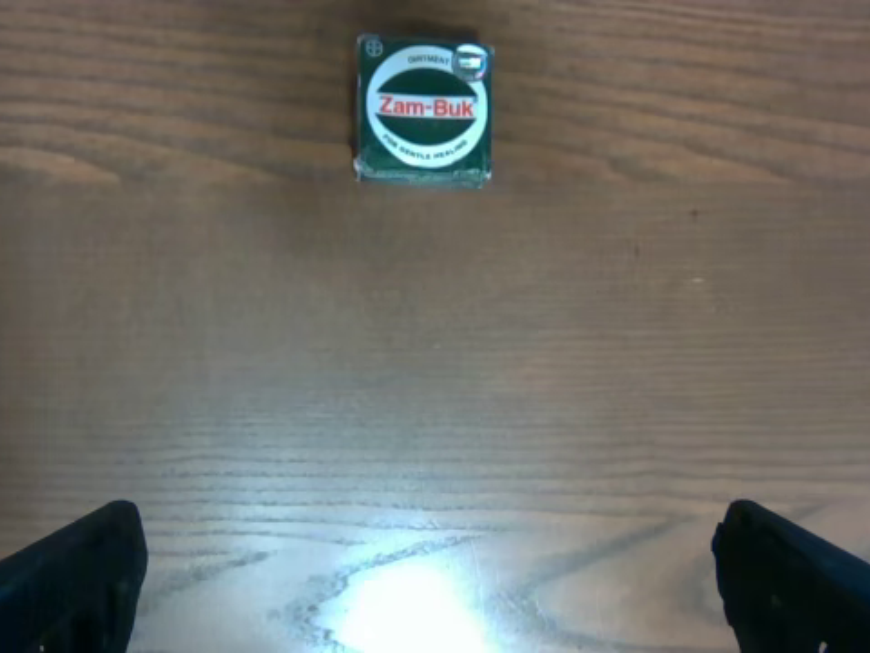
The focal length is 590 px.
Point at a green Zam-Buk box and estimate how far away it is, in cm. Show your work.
Location: (425, 78)
Edge pixels: (421, 184), (426, 41)
Size in the image = √((426 - 421)² + (184 - 41)²) = 143 px
Real size ≈ 6.5 cm
Depth = focal length × real size / size in the image = 590 × 6.5 / 143 = 26.8 cm
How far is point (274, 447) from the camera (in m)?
0.29
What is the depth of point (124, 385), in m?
0.28
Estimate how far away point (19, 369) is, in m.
0.27
